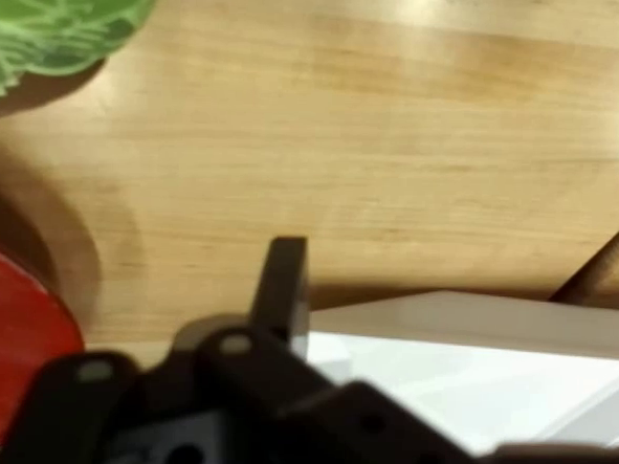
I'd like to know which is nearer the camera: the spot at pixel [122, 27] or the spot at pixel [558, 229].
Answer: the spot at pixel [122, 27]
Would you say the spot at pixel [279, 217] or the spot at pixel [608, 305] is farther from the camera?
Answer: the spot at pixel [608, 305]
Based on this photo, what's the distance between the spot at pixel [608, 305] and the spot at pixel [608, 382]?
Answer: 0.075 meters
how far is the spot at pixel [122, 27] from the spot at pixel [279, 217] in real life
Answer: 0.121 meters
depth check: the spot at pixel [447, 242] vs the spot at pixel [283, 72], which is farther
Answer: the spot at pixel [447, 242]
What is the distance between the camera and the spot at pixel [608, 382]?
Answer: 0.404 meters
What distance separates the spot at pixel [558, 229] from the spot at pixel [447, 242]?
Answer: 0.043 meters
